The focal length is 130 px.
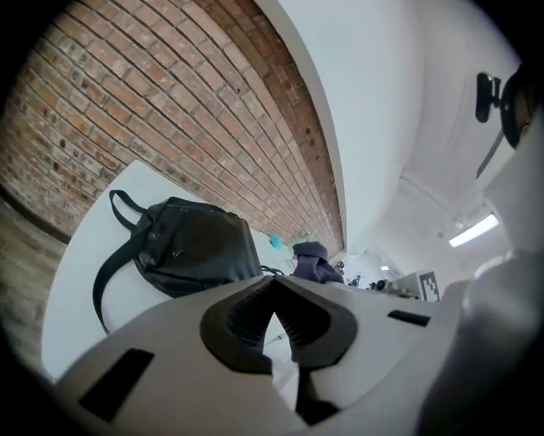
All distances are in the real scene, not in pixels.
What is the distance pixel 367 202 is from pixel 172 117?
67.73 inches

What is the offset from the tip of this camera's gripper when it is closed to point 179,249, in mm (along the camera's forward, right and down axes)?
(109, -190, 16)

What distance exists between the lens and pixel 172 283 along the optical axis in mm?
164

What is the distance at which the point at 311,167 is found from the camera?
30.62 inches

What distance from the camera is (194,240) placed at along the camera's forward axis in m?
0.257

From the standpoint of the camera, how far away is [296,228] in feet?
3.836

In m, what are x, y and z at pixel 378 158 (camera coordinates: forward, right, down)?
(0.827, 0.877, -0.455)

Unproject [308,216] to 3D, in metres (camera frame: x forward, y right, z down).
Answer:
(1.143, 0.339, 0.022)

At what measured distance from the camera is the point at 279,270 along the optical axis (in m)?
0.732

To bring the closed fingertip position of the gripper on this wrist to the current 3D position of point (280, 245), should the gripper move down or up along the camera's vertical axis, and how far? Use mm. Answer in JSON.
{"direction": "down", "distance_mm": 191}

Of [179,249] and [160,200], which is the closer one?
[179,249]

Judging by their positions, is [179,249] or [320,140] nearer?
[179,249]

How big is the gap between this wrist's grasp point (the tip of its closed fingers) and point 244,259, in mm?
182

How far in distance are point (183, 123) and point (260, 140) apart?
0.323 metres

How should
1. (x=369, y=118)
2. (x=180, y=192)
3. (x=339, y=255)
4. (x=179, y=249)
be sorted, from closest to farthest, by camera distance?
(x=179, y=249) → (x=180, y=192) → (x=369, y=118) → (x=339, y=255)

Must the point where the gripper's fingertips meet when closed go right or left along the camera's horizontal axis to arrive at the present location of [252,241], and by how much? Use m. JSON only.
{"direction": "left", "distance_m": 0.063}

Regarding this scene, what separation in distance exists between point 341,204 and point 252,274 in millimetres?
1146

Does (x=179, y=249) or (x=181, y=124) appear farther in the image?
(x=181, y=124)

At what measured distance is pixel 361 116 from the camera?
49.3 cm

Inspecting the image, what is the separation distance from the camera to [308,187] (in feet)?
2.899

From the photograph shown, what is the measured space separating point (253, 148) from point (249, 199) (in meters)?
0.278

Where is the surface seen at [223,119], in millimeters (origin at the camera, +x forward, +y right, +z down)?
(408, -181, -360)

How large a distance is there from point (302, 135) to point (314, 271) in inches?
26.08

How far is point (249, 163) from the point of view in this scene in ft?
1.903

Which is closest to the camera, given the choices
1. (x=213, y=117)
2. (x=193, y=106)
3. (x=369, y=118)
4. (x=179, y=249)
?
(x=179, y=249)

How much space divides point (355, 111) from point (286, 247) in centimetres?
113.5

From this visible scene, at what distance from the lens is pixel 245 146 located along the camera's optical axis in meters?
0.518
